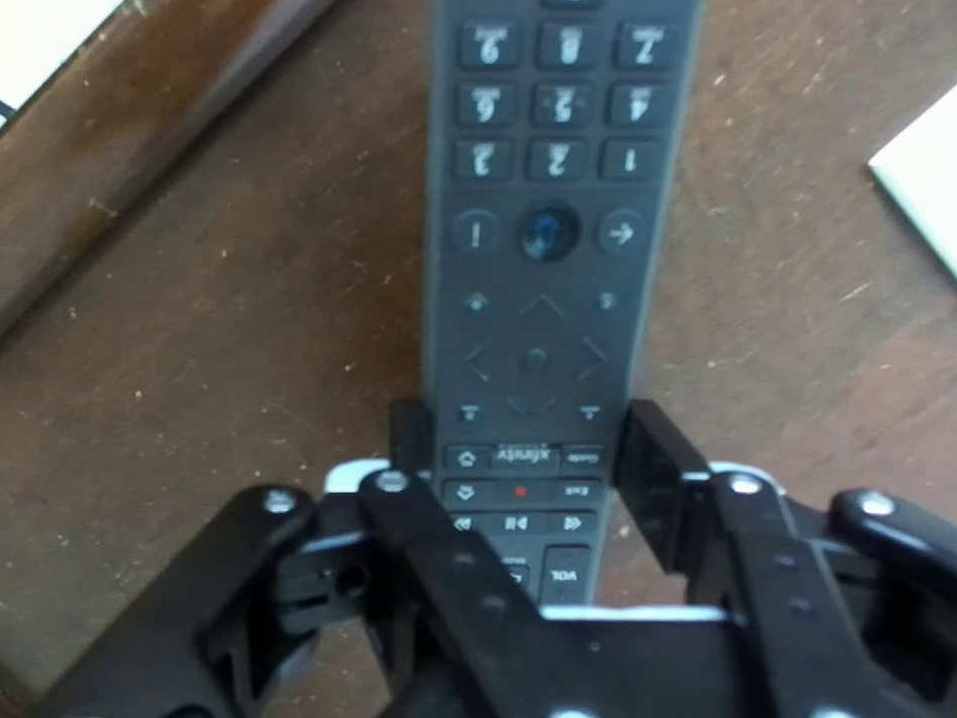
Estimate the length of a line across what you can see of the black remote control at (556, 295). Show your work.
Real size ≈ 4.4 cm
Opposite edges: (425, 289), (646, 300)
Size in pixels = √((646 - 425)² + (300 - 289)²) = 221 px
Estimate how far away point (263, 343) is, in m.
0.227
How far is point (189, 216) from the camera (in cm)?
22.0
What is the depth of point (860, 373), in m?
0.230
